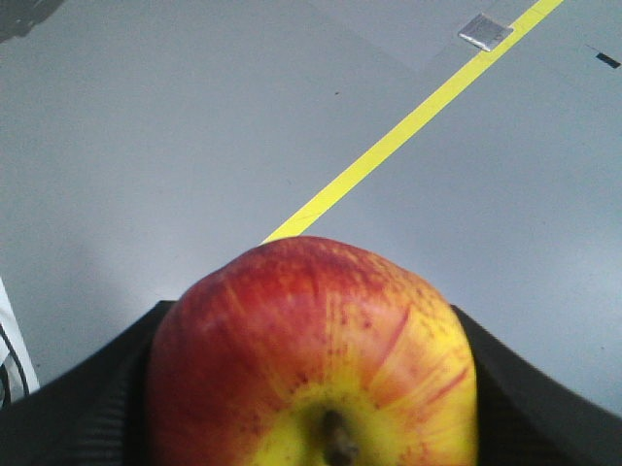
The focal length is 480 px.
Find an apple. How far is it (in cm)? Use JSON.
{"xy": [312, 353], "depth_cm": 8.1}
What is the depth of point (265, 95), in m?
1.510
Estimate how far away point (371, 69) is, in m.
1.498
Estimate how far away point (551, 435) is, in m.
0.068
